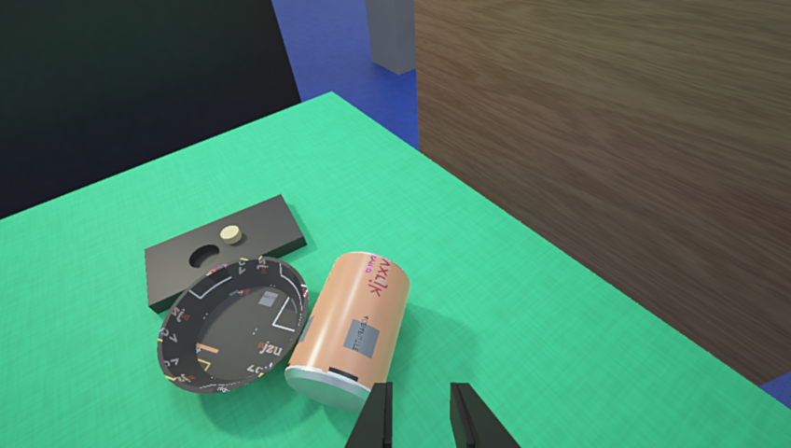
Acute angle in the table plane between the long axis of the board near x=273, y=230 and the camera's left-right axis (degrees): 30 deg
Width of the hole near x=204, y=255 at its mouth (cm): 3.3 cm
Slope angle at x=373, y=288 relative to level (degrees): 25 deg
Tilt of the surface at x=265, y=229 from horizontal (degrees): 0 deg
